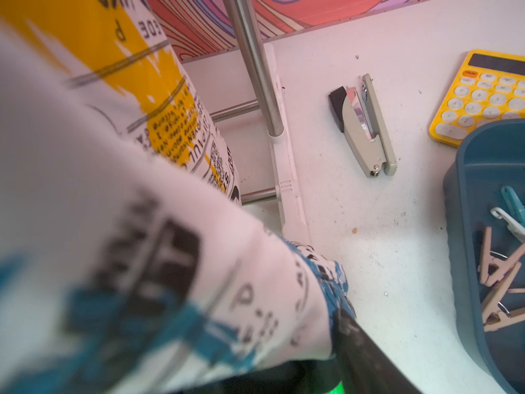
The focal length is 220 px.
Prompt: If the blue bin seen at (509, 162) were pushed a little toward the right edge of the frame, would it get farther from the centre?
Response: yes

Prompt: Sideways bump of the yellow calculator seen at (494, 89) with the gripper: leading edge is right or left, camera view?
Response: right

